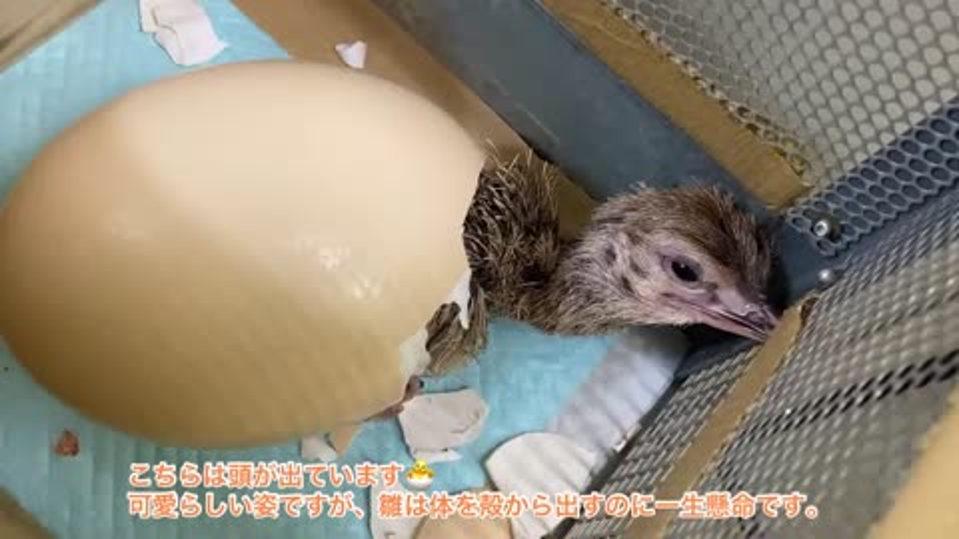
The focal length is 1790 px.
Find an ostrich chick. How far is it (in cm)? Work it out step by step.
Position in the image: (604, 262)
Edge pixels: (472, 266), (768, 258)
Apparent span = √((768 − 472)² + (266 − 258)²) = 296 px
Physical span ≈ 9.2 cm
Depth = focal length × physical span / apparent span = 1790 × 9.2 / 296 = 55.6 cm
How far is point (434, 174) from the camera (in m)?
0.494
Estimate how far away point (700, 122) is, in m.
0.546
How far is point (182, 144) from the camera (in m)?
0.476
